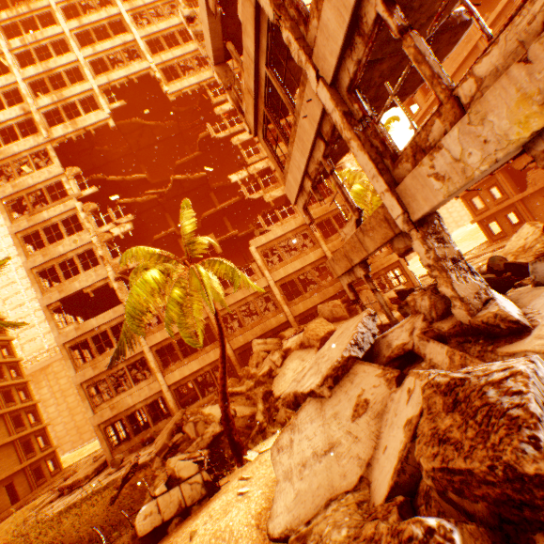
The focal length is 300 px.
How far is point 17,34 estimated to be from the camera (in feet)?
90.8

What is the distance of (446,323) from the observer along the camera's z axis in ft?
18.1

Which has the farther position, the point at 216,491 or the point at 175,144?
the point at 175,144

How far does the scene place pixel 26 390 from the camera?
1489 inches

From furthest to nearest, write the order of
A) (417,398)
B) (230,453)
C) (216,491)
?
(230,453)
(216,491)
(417,398)

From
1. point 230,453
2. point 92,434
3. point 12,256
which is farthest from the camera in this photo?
point 12,256

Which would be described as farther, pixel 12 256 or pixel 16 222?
pixel 12 256

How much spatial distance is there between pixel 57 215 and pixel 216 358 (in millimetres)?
15990

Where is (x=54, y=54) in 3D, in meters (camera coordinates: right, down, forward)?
(-18.08, -18.03, 25.94)

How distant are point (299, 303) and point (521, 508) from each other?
20.5m

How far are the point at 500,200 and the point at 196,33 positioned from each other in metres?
29.4

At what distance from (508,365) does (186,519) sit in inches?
307

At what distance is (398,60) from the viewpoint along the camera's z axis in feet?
21.7

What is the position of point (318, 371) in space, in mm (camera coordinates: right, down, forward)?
(1129, 2446, 7240)

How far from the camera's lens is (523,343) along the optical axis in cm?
414

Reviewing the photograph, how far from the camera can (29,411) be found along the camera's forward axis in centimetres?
3656

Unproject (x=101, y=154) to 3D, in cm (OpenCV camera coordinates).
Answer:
(-1554, -1068, 2818)

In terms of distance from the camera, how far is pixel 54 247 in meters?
22.4

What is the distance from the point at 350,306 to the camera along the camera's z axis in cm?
1867

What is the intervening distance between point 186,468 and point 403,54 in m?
10.9

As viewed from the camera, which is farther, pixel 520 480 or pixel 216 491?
pixel 216 491

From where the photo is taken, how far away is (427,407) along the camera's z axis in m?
2.99

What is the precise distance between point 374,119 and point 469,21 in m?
3.84
